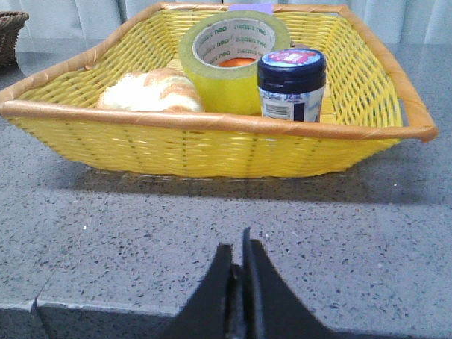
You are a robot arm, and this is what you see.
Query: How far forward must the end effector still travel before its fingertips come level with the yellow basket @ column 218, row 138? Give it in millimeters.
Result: 126 mm
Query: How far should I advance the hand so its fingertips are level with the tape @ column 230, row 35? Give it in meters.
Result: 0.326 m
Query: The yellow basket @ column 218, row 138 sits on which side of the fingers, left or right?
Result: left
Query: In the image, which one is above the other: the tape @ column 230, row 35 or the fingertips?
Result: the tape @ column 230, row 35
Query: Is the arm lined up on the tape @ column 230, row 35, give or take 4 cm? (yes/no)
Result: no
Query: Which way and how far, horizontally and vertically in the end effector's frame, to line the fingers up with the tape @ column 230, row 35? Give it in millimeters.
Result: left by 9 mm / up by 68 mm
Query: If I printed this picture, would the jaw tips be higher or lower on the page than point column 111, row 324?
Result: higher
